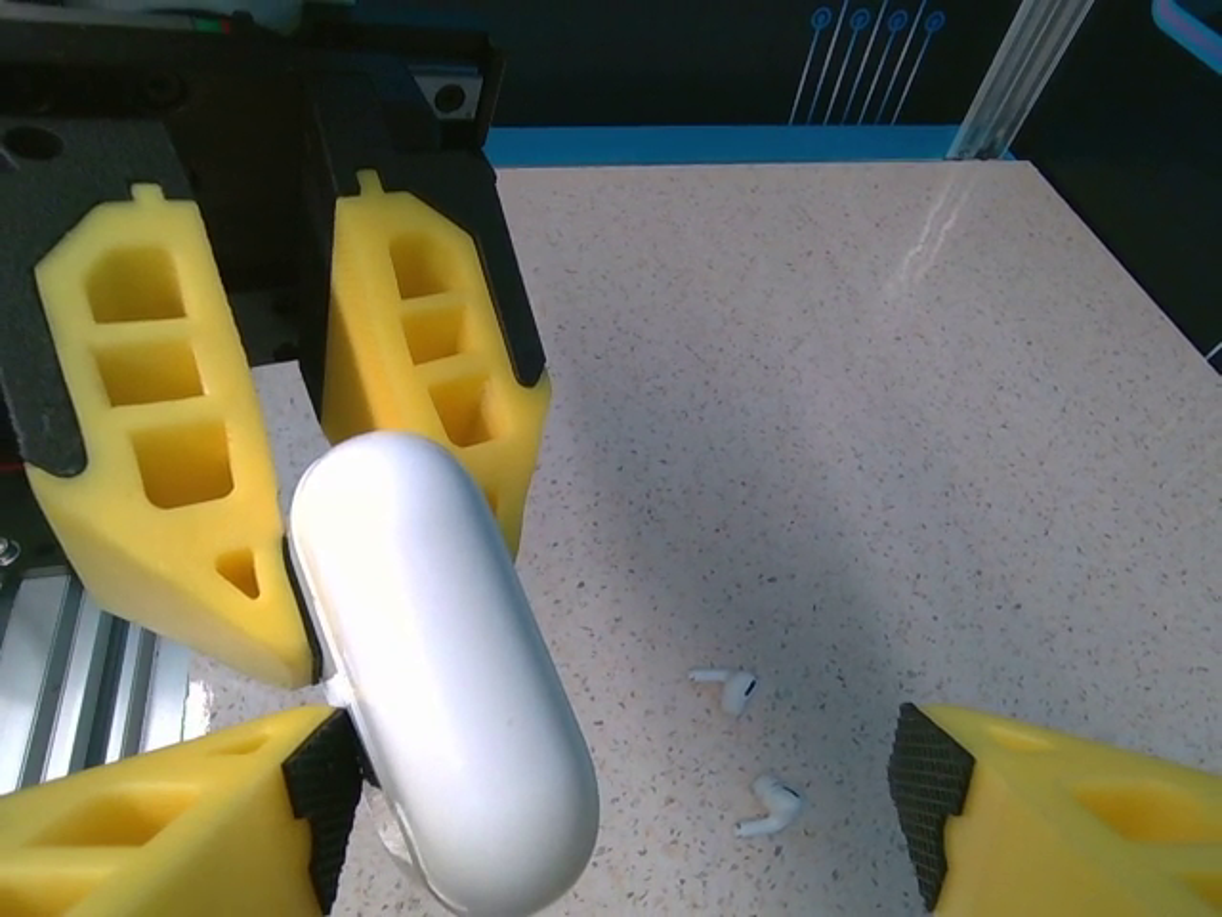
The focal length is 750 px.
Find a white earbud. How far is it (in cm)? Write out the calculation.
Location: (783, 801)
Edge pixels: (763, 836), (782, 784)
Size in the image = √((782 − 763)² + (836 − 784)²) = 55 px
Physical size ≈ 2.4 cm
Distance = focal length × physical size / size in the image = 750 × 2.4 / 55 = 32.7 cm
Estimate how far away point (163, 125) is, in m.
0.101
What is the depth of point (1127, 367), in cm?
55.4
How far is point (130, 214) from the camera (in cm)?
9.4
